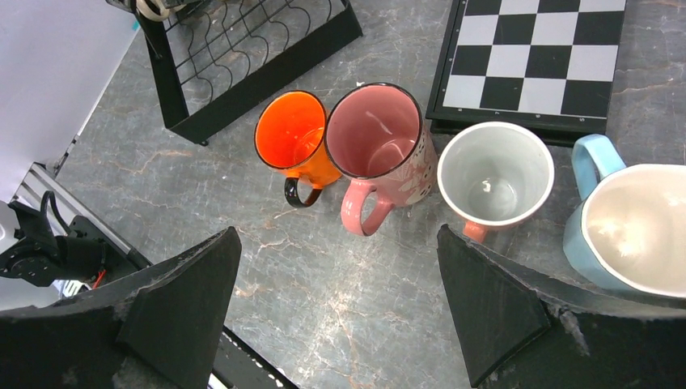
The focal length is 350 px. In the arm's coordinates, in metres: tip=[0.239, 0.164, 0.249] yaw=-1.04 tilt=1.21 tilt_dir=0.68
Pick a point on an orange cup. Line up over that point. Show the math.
Orange cup: at (289, 129)
Going straight down, the gripper lands at: (425, 274)
Gap right in the picture ≈ -0.141 m
Gap up in the picture ≈ 0.170 m
Picture right, in the arm's axes = (cos(yaw), sin(yaw)) = (cos(-1.04), sin(-1.04)) = (0.506, -0.862)
Picture up, in the arm's axes = (-sin(yaw), cos(yaw)) = (0.862, 0.506)
Move = gap right * picture right + gap up * picture up = -0.141 * (0.506, -0.862) + 0.170 * (0.862, 0.506) = (0.075, 0.208) m
New position = tip + move = (0.239, 0.164) + (0.075, 0.208) = (0.314, 0.372) m
Length of the move = sqrt(0.075^2 + 0.208^2) = 0.221 m
Already lined up (within 0.02 m)? 0.221 >= 0.02, so no
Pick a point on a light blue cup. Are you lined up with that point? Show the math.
Light blue cup: at (624, 228)
Going straight down, the gripper lands at: (425, 274)
Gap right in the picture ≈ 0.175 m
Gap up in the picture ≈ 0.033 m
Picture right, in the arm's axes = (cos(yaw), sin(yaw)) = (cos(-1.04), sin(-1.04)) = (0.506, -0.862)
Picture up, in the arm's axes = (-sin(yaw), cos(yaw)) = (0.862, 0.506)
Move = gap right * picture right + gap up * picture up = 0.175 * (0.506, -0.862) + 0.033 * (0.862, 0.506) = (0.117, -0.134) m
New position = tip + move = (0.239, 0.164) + (0.117, -0.134) = (0.356, 0.030) m
Length of the move = sqrt(0.117^2 + (-0.134)^2) = 0.178 m
Lined up (within 0.02 m)? 0.178 >= 0.02, so no
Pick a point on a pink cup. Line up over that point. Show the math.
Pink cup: at (377, 139)
Going straight down, the gripper lands at: (425, 274)
Gap right in the picture ≈ -0.036 m
Gap up in the picture ≈ 0.142 m
Picture right, in the arm's axes = (cos(yaw), sin(yaw)) = (cos(-1.04), sin(-1.04)) = (0.506, -0.862)
Picture up, in the arm's axes = (-sin(yaw), cos(yaw)) = (0.862, 0.506)
Move = gap right * picture right + gap up * picture up = -0.036 * (0.506, -0.862) + 0.142 * (0.862, 0.506) = (0.104, 0.103) m
New position = tip + move = (0.239, 0.164) + (0.104, 0.103) = (0.343, 0.267) m
Length of the move = sqrt(0.104^2 + 0.103^2) = 0.146 m
Already lined up (within 0.02 m)? 0.146 >= 0.02, so no
